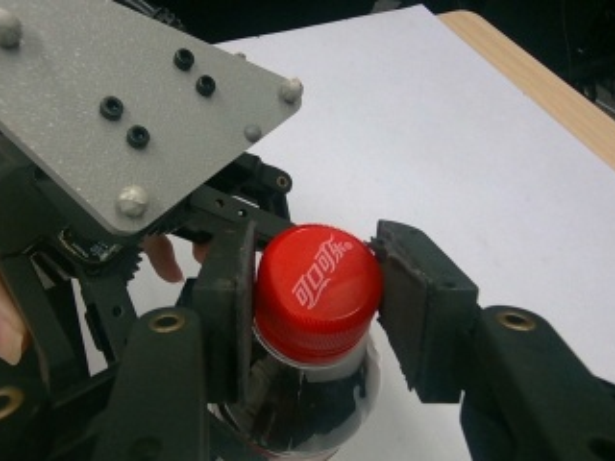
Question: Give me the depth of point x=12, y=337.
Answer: 4.6 inches.

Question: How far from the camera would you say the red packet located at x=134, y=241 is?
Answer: Red packet not visible.

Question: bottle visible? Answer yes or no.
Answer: Yes.

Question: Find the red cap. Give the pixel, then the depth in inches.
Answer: x=316, y=291, 3.4 inches

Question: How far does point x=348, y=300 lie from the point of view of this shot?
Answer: 3.5 inches.

